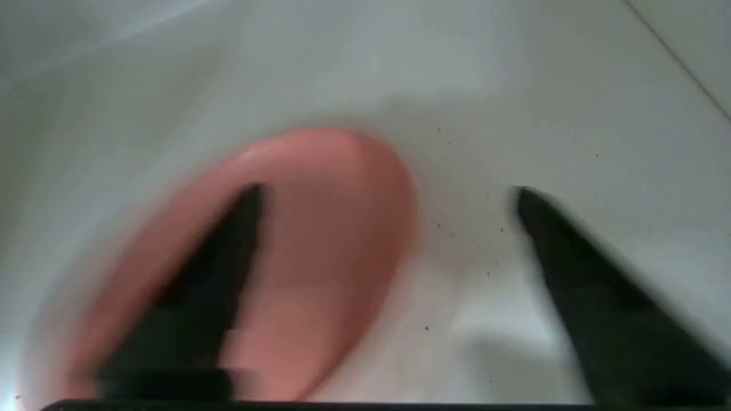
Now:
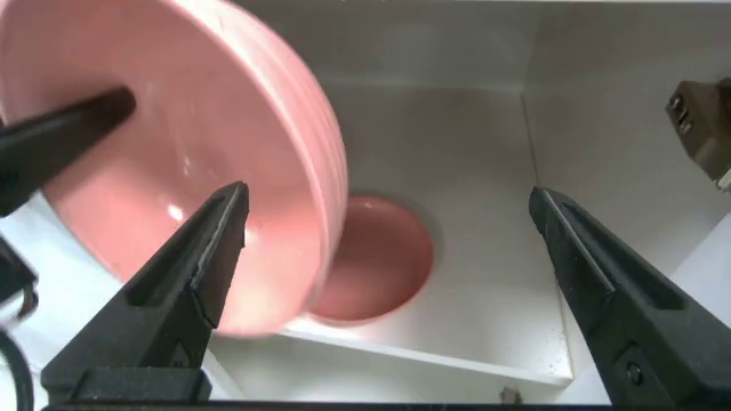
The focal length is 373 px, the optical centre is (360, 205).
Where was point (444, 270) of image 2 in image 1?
[444, 246]
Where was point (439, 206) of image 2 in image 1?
[404, 110]
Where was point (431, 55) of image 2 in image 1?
out of view
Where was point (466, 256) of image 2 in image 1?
[486, 194]
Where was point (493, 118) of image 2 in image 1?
out of view
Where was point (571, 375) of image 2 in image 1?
out of view
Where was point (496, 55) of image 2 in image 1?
out of view
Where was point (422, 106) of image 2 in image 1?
out of view
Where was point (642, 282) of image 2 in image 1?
on the gripper
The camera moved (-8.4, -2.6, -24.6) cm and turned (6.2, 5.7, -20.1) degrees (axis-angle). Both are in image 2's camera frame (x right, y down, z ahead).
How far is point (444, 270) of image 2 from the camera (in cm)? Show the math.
In image 1: (444, 246)
Lens distortion: small
Corrected for the turn = (444, 246) rotated by (-6.2, -5.7, 20.1) degrees = (382, 306)
Disparity in x = 382 - 444 = -62 px
Pixels from centre = 382 - 360 = 22 px
Depth = (focal length * move right - pixels from centre * move ahead) / disparity = (373 * (-8.4) - 22 * (-24.6)) / (-62) = (-3133.2 - (-541.2)) / (-62) = -2592 / (-62) = 41.8 cm
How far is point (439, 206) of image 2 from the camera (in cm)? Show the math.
In image 1: (404, 110)
Lens distortion: small
Corrected for the turn = (404, 110) rotated by (-6.2, -5.7, 20.1) degrees = (389, 166)
Disparity in x = 389 - 439 = -50 px
Pixels from centre = 389 - 360 = 29 px
Depth = (focal length * move right - pixels from centre * move ahead) / disparity = (373 * (-8.4) - 29 * (-24.6)) / (-50) = (-3133.2 - (-713.4)) / (-50) = -2419.8 / (-50) = 48.4 cm
